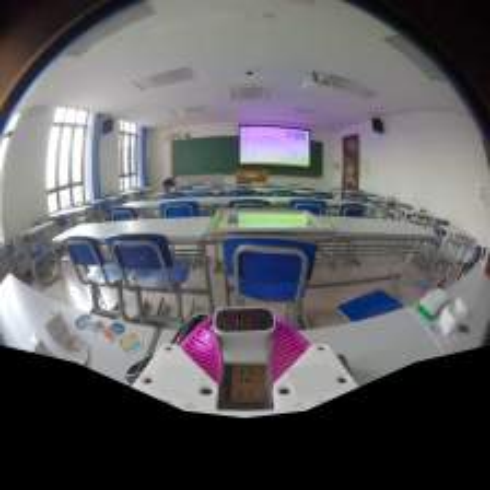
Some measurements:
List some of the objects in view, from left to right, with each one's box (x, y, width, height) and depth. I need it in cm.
blue chair: [63, 236, 59, 81], 84.2 cm
black speaker: [103, 118, 11, 15], 333.5 cm
blue chair: [107, 234, 83, 90], 87.8 cm
blue chair: [109, 208, 29, 13], 158.6 cm
green chalkboard: [173, 136, 151, 41], 608.2 cm
blue chair: [223, 236, 94, 92], 80.4 cm
wooden podium: [234, 171, 35, 13], 526.2 cm
projector screen: [241, 125, 70, 41], 607.9 cm
blue chair: [289, 199, 37, 15], 174.3 cm
blue chair: [337, 289, 68, 33], 84.7 cm
blue chair: [339, 203, 26, 14], 174.1 cm
brown door: [341, 136, 18, 54], 509.4 cm
black speaker: [372, 118, 11, 15], 336.0 cm

